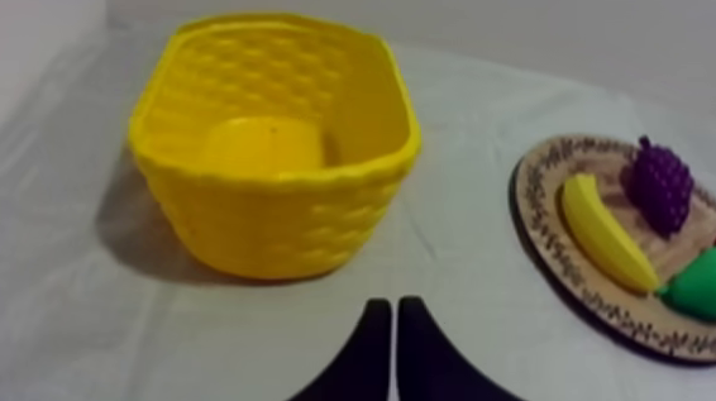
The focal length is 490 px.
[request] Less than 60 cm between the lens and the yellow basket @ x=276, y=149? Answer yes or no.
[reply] yes
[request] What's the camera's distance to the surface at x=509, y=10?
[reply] It's roughly 62.6 cm from the lens.
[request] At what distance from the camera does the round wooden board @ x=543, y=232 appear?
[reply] Its depth is about 40.6 cm.
